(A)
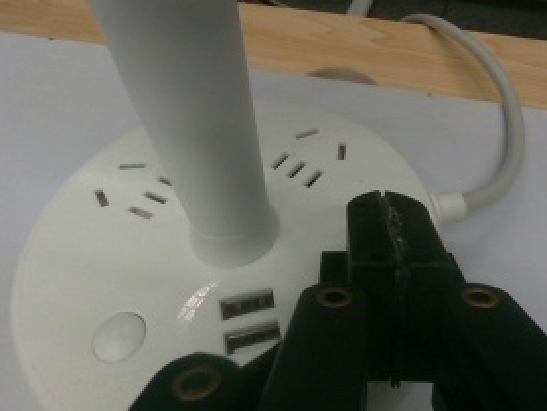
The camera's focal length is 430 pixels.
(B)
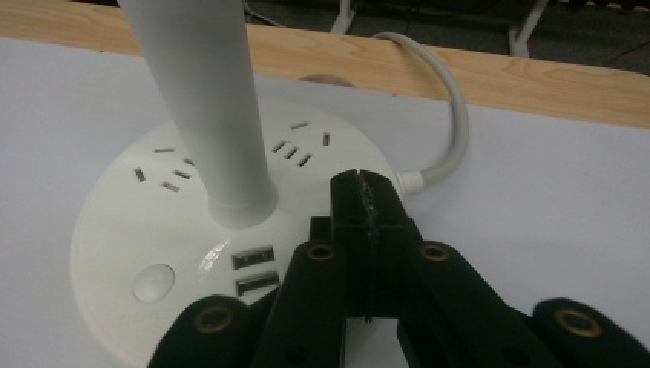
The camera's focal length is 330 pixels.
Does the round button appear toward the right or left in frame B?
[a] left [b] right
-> a
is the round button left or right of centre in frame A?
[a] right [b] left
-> b
